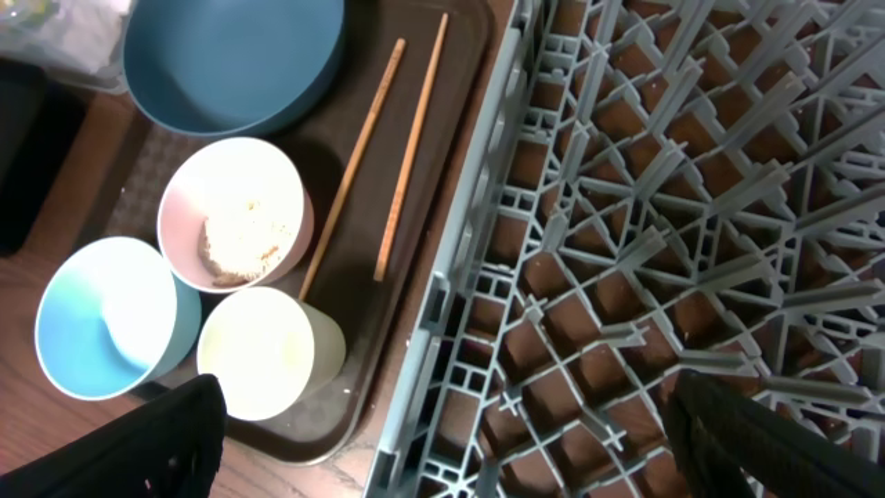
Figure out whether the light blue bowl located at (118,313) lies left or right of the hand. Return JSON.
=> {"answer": "left"}
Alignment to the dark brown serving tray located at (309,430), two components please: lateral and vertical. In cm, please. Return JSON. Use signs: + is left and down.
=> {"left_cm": 9.8, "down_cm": 19.2}
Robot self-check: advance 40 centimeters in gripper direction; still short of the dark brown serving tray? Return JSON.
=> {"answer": false}
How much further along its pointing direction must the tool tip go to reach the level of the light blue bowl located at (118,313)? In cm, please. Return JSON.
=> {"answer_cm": 24.7}
